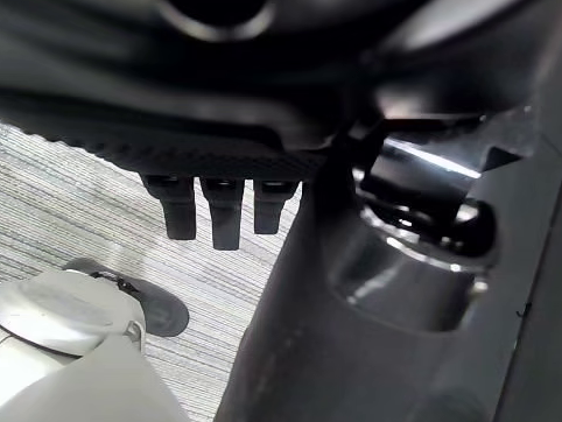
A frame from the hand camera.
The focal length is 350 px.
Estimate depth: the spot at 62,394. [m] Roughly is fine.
I'd say 0.13 m.
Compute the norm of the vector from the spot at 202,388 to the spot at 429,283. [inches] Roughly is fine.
It comes to 25 in.
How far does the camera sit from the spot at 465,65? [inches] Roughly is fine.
The spot at 465,65 sits about 2 in away.
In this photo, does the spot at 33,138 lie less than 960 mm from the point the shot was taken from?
Yes.
